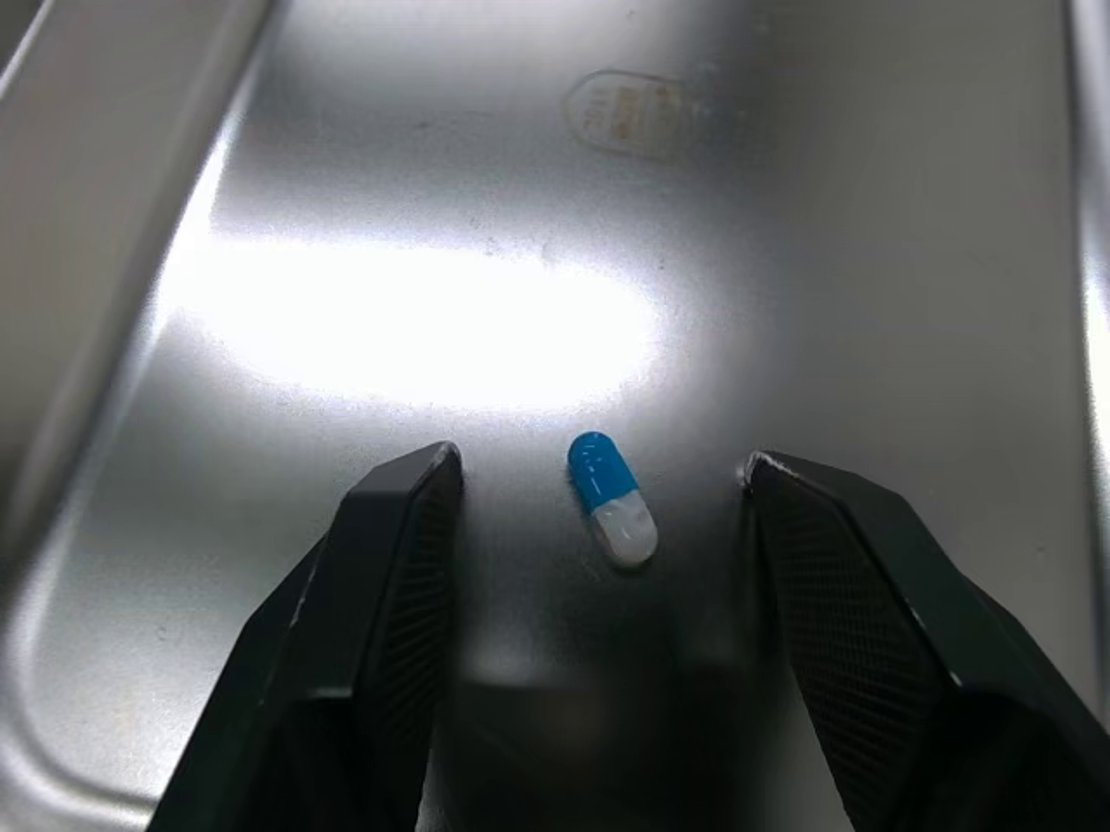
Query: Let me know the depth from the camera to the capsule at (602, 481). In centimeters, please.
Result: 10.1 centimeters
